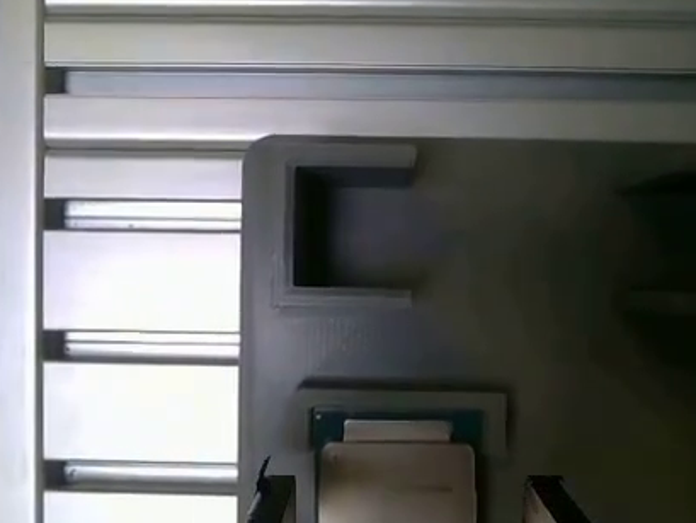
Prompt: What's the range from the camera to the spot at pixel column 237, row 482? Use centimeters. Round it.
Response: approximately 20 centimeters

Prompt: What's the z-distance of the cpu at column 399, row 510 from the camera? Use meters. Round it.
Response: approximately 0.18 meters

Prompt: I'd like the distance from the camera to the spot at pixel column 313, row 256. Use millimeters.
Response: approximately 186 millimeters

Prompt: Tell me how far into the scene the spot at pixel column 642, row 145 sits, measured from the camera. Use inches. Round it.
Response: approximately 8 inches

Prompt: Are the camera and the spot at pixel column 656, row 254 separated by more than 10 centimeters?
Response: yes

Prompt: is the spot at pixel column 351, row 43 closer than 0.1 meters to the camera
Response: no

